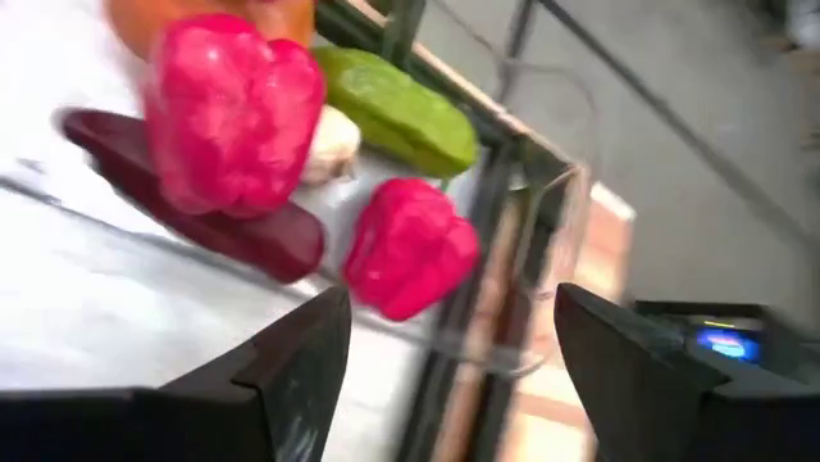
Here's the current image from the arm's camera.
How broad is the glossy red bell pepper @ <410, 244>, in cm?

Approx. 7.2 cm.

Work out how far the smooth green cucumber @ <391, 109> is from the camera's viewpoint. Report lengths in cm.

Approx. 24.8 cm.

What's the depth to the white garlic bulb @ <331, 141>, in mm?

Approx. 208 mm.

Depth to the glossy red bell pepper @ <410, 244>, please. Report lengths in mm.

Approx. 235 mm.

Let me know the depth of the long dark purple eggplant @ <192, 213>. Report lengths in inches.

Approx. 6.4 in.

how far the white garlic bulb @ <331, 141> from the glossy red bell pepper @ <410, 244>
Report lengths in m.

Approx. 0.070 m.

